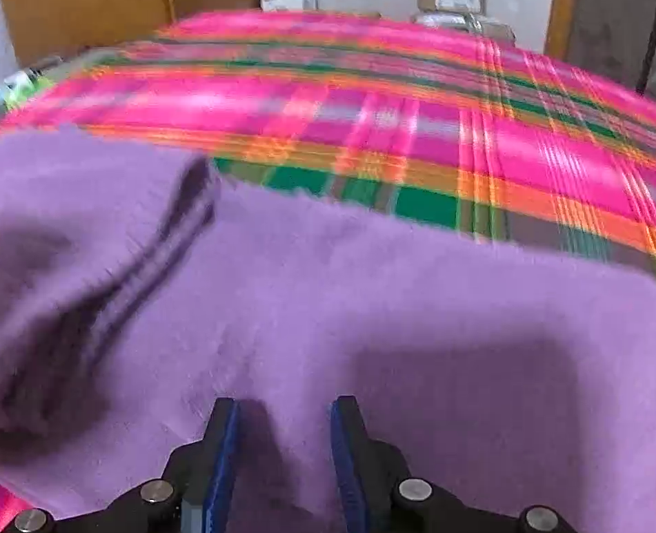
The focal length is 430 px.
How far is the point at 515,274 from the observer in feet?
0.523

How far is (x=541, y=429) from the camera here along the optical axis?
4.58 inches

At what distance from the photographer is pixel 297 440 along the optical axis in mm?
125

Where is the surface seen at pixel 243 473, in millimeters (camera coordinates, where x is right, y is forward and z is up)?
(-26, 119, -64)

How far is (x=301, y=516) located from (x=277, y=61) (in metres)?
0.418

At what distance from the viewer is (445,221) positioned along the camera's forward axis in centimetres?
22.7

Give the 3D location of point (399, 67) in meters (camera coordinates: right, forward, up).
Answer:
(0.076, 0.400, 0.205)

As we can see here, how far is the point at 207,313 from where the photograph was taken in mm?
160

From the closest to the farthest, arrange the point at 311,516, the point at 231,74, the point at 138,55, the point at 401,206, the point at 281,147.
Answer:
1. the point at 311,516
2. the point at 401,206
3. the point at 281,147
4. the point at 231,74
5. the point at 138,55

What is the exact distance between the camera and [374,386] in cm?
13.5

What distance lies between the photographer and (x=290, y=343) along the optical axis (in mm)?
149

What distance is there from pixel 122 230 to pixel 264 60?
31.4 cm

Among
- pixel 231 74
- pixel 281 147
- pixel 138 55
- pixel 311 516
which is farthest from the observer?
pixel 138 55

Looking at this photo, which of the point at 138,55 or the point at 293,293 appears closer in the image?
the point at 293,293

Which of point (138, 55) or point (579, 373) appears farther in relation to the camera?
point (138, 55)

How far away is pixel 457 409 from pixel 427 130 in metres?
0.230

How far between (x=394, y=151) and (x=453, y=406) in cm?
19.4

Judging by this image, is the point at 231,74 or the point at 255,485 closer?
the point at 255,485

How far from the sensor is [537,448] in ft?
0.369

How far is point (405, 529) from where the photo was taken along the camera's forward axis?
0.069 metres

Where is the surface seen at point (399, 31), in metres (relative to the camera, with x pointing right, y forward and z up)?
(0.103, 0.514, 0.322)

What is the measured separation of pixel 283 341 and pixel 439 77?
13.51 inches

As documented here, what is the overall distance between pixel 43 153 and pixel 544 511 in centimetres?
31.0
